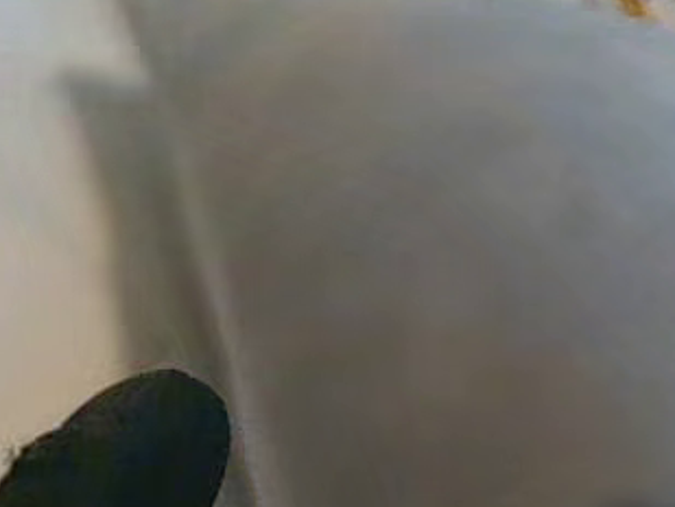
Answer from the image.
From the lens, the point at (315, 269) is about 17.8 centimeters away.
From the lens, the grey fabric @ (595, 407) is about 12.6 centimeters away.
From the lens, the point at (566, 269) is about 15.2 centimeters away.
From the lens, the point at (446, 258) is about 16.2 centimeters away.
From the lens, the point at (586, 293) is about 14.7 centimeters away.
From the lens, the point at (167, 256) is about 27.2 centimeters away.
